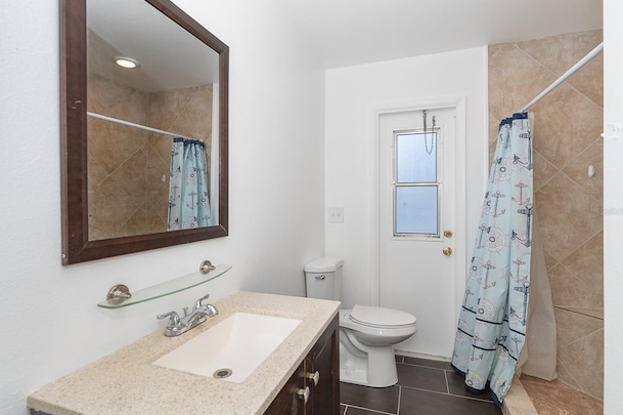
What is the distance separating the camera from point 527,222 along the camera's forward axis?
201cm

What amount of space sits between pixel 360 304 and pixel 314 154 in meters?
1.35

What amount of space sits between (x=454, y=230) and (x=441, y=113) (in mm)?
961

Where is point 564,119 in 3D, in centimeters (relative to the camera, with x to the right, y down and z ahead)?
(183, -64, 231)

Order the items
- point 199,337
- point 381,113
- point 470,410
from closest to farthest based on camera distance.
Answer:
point 199,337
point 470,410
point 381,113

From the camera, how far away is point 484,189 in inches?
96.1

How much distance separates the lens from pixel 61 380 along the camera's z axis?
76 centimetres

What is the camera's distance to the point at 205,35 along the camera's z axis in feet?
4.22

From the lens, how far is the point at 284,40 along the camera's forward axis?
2.03 metres

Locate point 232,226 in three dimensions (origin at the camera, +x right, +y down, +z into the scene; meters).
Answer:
(-0.38, 0.09, 1.49)

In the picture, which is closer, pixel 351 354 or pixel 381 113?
pixel 351 354

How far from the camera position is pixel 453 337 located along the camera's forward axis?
100 inches

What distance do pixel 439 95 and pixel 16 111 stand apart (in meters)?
2.60

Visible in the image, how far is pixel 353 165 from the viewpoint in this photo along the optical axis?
2.77 meters

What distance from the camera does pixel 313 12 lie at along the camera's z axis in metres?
2.03

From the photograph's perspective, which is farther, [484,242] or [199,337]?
[484,242]

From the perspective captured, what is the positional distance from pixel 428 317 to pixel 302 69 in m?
2.21

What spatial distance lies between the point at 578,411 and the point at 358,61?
2846mm

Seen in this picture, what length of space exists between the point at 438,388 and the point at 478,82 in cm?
229

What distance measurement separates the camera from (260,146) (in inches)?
69.0

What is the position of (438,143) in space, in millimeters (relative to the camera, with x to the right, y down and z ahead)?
(1047, -523, 2615)

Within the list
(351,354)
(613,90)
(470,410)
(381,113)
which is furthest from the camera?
(381,113)

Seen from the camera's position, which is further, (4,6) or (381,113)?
(381,113)
